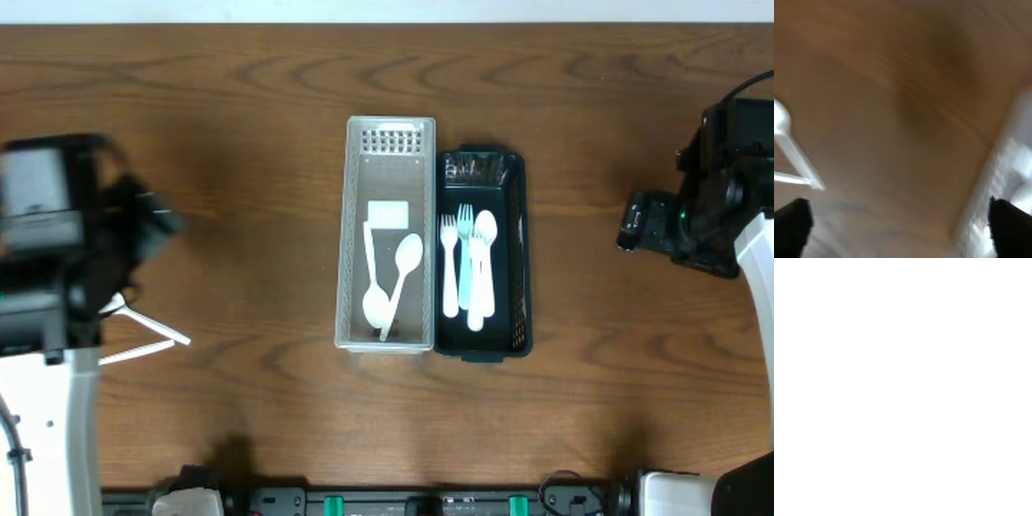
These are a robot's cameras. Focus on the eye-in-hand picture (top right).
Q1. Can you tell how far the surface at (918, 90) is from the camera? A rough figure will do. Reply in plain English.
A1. Approximately 40 centimetres.

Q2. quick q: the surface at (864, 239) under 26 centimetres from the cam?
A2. nope

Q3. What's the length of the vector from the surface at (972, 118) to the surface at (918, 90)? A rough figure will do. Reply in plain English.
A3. It's about 11 centimetres.

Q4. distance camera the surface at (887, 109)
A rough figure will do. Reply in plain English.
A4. Close to 39 centimetres.

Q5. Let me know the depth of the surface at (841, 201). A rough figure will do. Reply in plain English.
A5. The camera is 36 centimetres from the surface at (841, 201).

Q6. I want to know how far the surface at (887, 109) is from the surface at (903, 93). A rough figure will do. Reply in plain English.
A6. Estimated: 4 centimetres.

